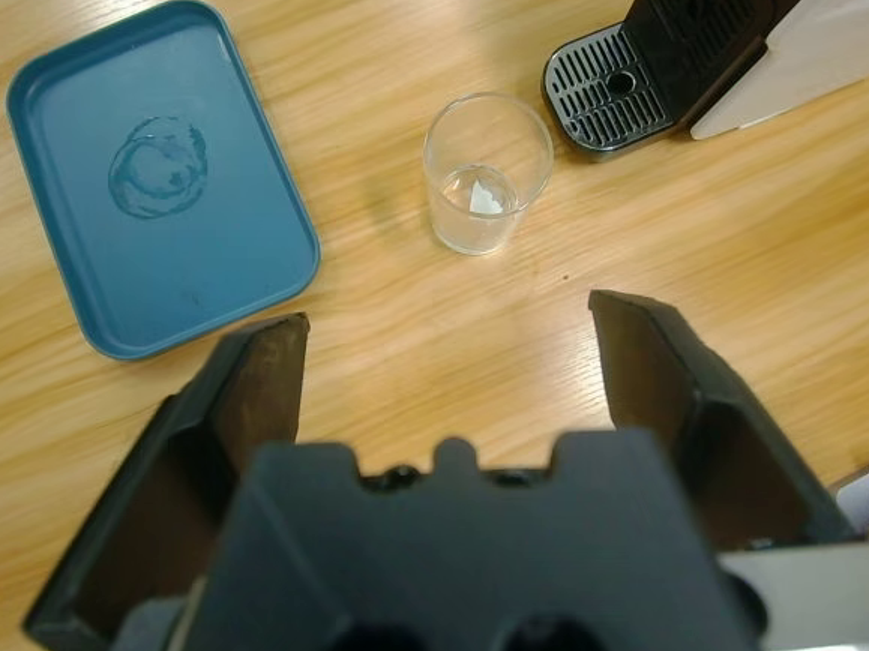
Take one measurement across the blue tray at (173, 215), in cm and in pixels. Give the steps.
Physical span: about 17.3 cm
Edge pixels: (45, 225), (270, 132)
Span in pixels = sqrt((270 - 45)^2 + (225 - 132)^2) = 243 px
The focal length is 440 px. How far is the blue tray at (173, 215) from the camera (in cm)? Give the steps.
Depth = focal length * physical span / span in pixels = 440 * 17.3 / 243 = 31.3 cm
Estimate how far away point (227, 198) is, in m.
0.32
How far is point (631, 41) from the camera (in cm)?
31.2
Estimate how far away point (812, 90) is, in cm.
31.7
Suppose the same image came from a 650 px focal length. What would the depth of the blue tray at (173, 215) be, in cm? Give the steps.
Depth = focal length * physical span / span in pixels = 650 * 17.3 / 243 = 46.3 cm
